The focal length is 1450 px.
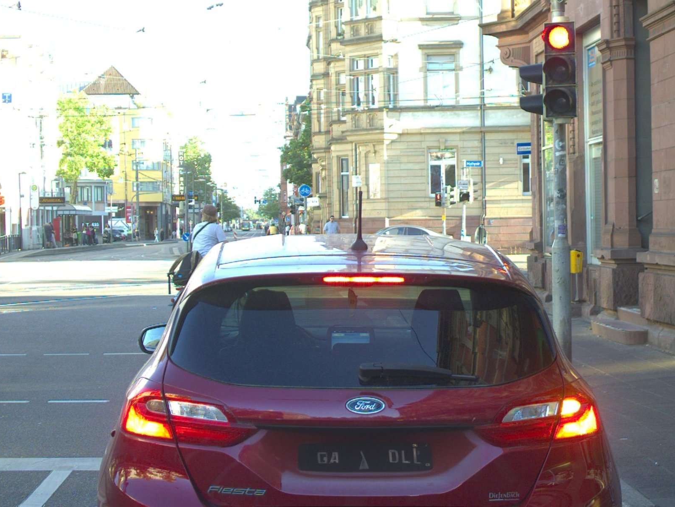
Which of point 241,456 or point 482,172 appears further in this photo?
point 482,172

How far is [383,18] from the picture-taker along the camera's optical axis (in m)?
62.4

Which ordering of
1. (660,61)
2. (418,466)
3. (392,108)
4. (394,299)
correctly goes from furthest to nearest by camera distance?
1. (392,108)
2. (660,61)
3. (394,299)
4. (418,466)

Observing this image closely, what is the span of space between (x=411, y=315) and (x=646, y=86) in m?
13.5

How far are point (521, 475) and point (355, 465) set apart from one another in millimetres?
497

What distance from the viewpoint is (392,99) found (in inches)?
2448

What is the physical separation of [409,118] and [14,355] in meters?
47.1

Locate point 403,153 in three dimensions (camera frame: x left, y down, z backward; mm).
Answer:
(-2861, -4327, -62839)

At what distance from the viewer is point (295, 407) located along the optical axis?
4.29 m

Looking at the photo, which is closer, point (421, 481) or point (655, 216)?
point (421, 481)

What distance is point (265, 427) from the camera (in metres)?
4.23

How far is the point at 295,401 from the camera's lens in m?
4.28

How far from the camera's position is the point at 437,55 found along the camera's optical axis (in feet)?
205

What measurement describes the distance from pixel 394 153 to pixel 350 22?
385 inches

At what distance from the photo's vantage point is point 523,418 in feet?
14.1

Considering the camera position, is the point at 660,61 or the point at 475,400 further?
the point at 660,61

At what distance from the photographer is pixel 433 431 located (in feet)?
13.9

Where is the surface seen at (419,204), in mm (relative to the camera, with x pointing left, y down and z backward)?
(-3578, -2105, -62786)

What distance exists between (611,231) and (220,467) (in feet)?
46.9

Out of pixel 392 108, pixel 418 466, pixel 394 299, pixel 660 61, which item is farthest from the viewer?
pixel 392 108

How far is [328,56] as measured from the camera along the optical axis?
78140 mm

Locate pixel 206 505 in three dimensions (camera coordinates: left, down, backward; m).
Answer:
(0.39, 0.73, -4.24)

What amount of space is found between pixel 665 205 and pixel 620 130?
7.92 feet
